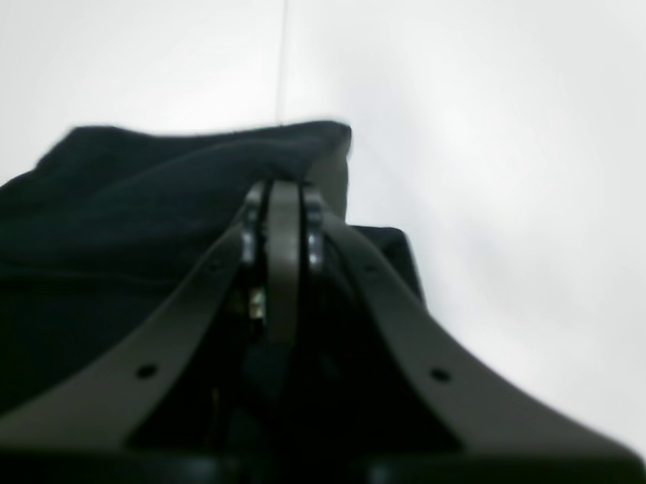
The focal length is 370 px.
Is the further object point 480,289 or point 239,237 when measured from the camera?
point 480,289

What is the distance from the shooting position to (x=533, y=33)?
189 mm

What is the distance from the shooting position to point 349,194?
193 millimetres

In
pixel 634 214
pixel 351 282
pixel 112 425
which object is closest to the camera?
pixel 112 425

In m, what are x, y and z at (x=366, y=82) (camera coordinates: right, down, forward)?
(0.022, -0.084, 0.197)

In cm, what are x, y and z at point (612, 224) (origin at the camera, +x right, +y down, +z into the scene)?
(13.0, -0.8, 17.7)

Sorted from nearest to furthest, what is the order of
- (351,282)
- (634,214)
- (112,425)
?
(112,425) → (351,282) → (634,214)

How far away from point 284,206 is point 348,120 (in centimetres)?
10.9

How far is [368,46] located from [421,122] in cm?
5.1

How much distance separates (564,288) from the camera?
0.582ft

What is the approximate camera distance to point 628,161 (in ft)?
0.59

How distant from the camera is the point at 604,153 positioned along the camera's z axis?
18.0 centimetres

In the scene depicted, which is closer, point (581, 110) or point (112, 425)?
point (112, 425)

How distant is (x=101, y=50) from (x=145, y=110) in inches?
2.10

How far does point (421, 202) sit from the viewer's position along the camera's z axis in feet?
0.62

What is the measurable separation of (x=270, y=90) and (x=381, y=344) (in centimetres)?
17.6

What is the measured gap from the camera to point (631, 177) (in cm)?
17.8

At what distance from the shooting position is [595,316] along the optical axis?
0.573 feet

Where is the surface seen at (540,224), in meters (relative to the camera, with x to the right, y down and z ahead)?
(0.101, -0.008, 0.181)

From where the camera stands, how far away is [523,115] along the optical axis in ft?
0.61

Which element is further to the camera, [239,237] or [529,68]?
[529,68]

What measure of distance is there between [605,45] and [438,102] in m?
0.08

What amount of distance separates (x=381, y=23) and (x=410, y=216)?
0.344 feet
